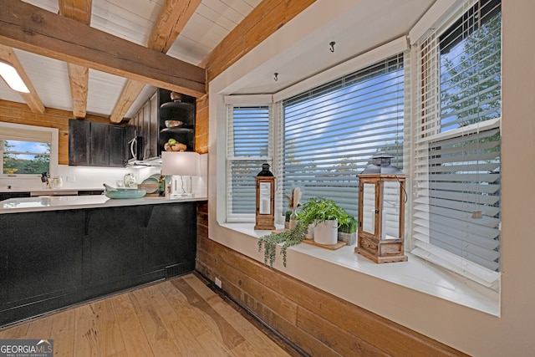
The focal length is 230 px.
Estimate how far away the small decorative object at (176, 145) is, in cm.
292.8
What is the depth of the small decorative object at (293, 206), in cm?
189.8
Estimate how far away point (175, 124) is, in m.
2.995
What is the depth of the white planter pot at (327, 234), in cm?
155.5
